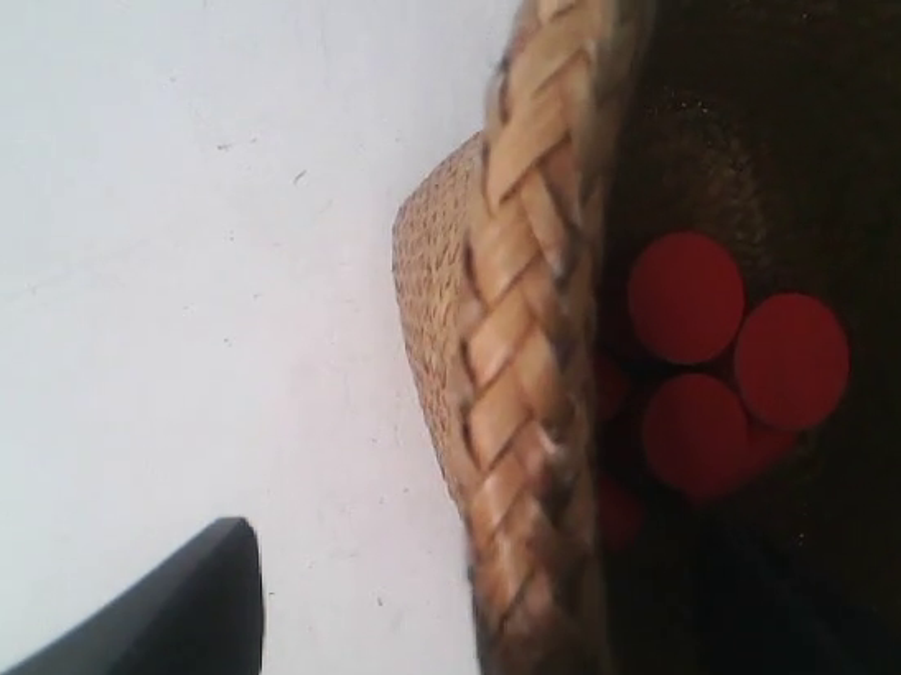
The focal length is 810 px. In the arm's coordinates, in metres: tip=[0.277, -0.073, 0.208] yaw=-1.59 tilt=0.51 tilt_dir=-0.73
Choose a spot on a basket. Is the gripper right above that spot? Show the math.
Basket: at (811, 132)
Where the gripper would land: (481, 574)
Offset right in the image ~ 0.197 m
Offset up in the image ~ 0.127 m
Image right, in the arm's axes = (cos(yaw), sin(yaw)) = (cos(-1.59), sin(-1.59)) = (-0.019, -1.000)
Image up, in the arm's axes = (-sin(yaw), cos(yaw)) = (1.000, -0.019)
Move = offset right * image right + offset up * image up = 0.197 * (-0.019, -1.000) + 0.127 * (1.000, -0.019) = (0.123, -0.199) m
New position = tip + move = (0.277, -0.073) + (0.123, -0.199) = (0.400, -0.272) m
Distance to move = sqrt(0.123**2 + (-0.199)**2) = 0.234 m
Lined up (within 0.02 m)? 0.234 >= 0.02, so no
